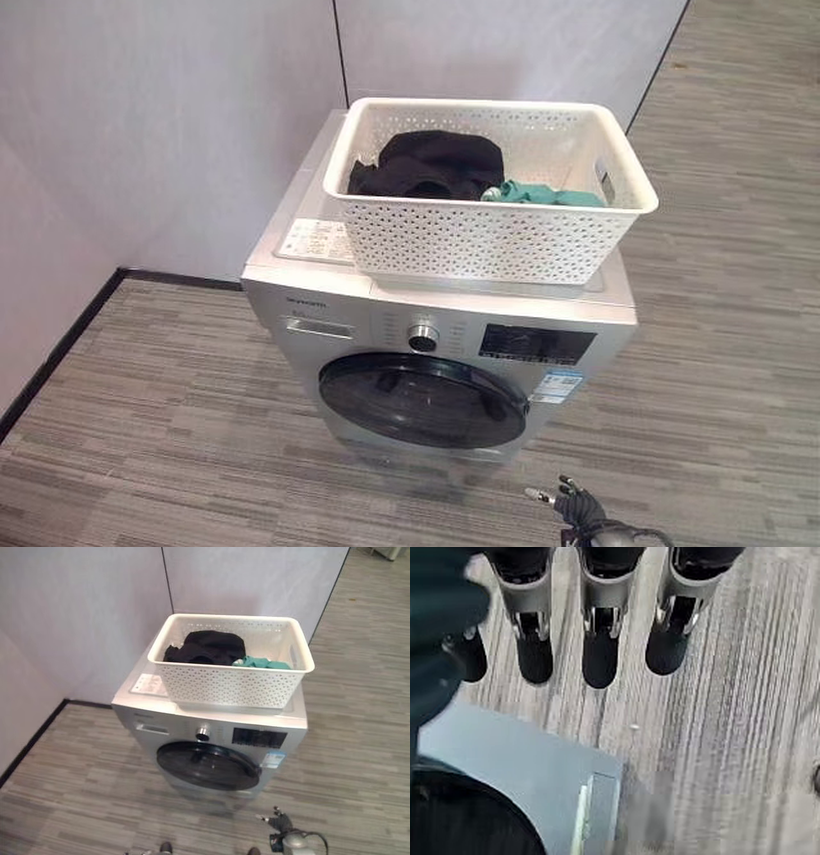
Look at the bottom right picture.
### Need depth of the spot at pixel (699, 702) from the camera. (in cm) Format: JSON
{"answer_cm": 68.4}

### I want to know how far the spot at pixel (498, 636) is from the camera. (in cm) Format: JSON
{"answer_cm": 83.0}

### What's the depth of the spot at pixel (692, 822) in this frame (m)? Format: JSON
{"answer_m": 0.643}

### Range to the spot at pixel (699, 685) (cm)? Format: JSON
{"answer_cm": 69.1}

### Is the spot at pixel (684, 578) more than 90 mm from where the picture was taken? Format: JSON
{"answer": true}

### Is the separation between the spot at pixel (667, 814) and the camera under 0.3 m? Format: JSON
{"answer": false}

